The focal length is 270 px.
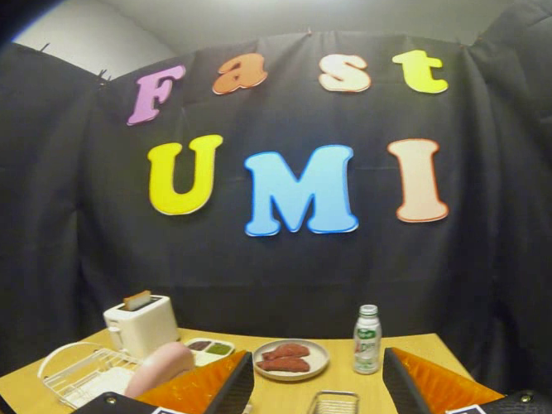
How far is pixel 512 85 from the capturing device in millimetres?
522

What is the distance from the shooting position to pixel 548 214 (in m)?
0.446

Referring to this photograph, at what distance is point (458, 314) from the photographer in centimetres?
64.4

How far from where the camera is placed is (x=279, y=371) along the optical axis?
51.6cm

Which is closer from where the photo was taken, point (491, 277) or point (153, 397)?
point (153, 397)

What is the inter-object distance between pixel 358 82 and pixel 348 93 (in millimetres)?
61

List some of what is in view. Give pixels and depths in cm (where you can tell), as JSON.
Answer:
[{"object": "white toaster", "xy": [142, 322], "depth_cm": 59.4}, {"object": "white bottle", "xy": [367, 340], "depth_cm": 47.8}, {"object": "white wire dish rack", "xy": [70, 369]}, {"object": "pink plate", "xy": [160, 367]}]

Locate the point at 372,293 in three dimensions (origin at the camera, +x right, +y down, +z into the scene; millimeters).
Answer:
(283, 291, 726)

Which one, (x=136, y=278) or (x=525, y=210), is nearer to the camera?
(x=525, y=210)

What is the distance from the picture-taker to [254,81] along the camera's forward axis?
2.895 feet

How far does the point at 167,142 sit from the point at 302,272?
716mm

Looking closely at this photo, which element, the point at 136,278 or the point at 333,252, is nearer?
the point at 333,252

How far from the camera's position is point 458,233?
0.677 metres

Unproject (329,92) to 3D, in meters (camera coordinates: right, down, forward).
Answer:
(0.157, -0.441, 0.815)

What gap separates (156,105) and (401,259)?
3.684 ft

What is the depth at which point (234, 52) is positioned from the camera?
0.926 meters

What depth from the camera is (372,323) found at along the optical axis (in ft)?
1.598

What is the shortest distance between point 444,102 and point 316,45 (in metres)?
0.520
